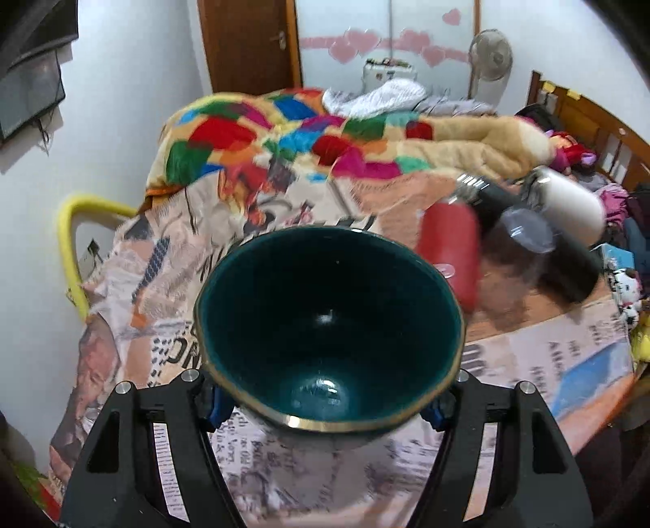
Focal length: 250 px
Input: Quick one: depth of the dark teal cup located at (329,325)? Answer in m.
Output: The dark teal cup located at (329,325) sits about 0.119 metres away.
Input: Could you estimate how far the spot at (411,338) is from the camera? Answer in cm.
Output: It's 9.5 centimetres away.
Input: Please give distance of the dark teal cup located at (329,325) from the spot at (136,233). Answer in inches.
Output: My estimate is 22.9 inches.
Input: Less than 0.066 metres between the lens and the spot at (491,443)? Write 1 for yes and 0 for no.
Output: 0
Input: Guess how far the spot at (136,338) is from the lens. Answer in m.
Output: Around 0.274 metres.
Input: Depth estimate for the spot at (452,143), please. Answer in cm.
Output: I'd say 53.7 centimetres.
